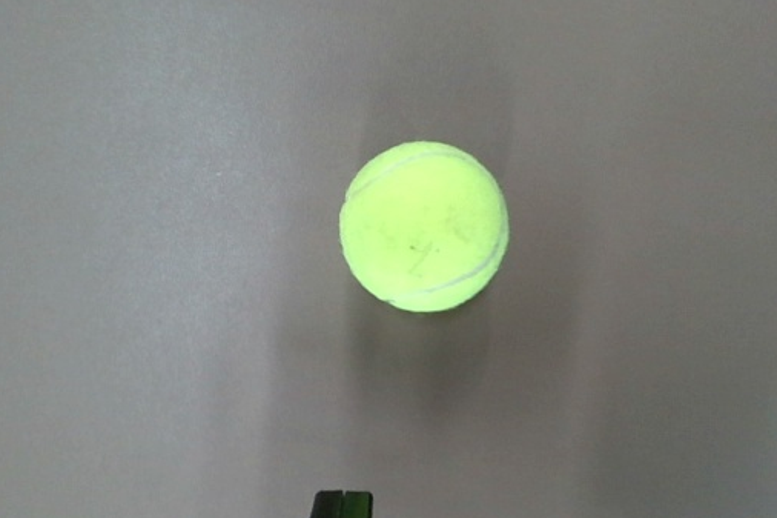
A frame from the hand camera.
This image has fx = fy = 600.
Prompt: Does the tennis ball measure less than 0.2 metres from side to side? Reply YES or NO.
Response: YES

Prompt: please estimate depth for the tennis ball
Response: 0.210 metres

